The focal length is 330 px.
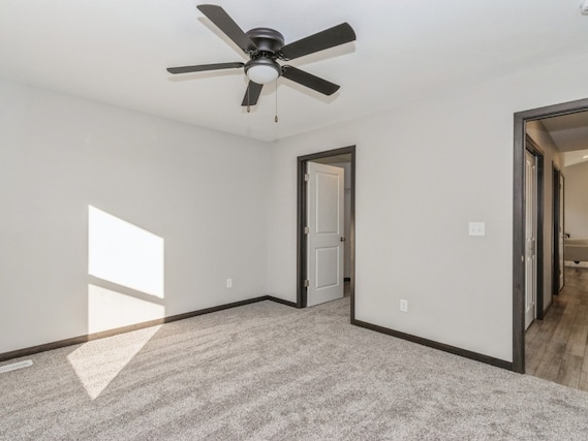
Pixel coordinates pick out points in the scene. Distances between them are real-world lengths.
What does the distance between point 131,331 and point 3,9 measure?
9.46ft

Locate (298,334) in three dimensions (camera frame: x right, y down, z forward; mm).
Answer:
(39, 1185, 3419)

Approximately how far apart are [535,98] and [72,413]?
3.92 m

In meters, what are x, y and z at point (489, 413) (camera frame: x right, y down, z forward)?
(1.20, 1.19, 2.08)

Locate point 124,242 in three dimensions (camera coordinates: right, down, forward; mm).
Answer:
(-1790, 229, 3380)

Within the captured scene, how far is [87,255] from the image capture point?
3121 mm

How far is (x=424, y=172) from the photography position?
10.6 feet

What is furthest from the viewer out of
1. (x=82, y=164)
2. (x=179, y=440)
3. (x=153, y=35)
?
(x=82, y=164)

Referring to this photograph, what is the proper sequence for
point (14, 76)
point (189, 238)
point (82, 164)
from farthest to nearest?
1. point (189, 238)
2. point (82, 164)
3. point (14, 76)

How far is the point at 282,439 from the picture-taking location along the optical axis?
1788mm

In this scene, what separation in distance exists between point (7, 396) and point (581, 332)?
523 centimetres

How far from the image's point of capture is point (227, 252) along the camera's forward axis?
435cm

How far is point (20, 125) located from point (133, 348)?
7.26 ft

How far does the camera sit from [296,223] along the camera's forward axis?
4501 millimetres

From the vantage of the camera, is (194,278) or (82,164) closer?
(82,164)

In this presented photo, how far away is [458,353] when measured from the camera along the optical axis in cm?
295

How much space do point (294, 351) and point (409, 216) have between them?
172cm

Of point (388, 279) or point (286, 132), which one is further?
point (286, 132)

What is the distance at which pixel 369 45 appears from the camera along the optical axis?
2243 millimetres

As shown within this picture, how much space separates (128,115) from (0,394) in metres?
2.64

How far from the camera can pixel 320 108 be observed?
348cm

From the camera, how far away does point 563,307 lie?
4683mm

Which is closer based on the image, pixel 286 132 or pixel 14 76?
pixel 14 76
